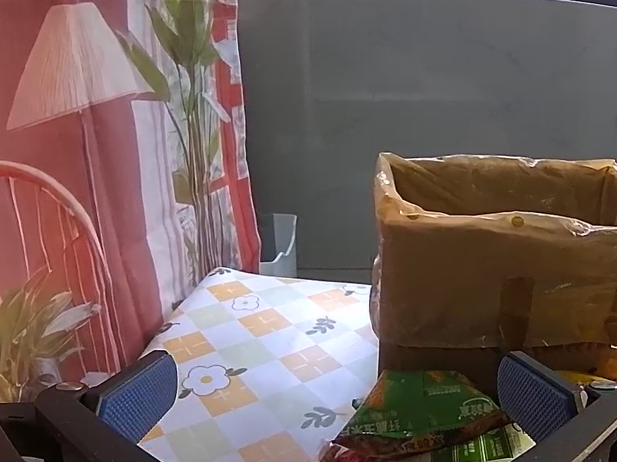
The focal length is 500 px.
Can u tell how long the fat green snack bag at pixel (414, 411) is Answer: 11.0 cm
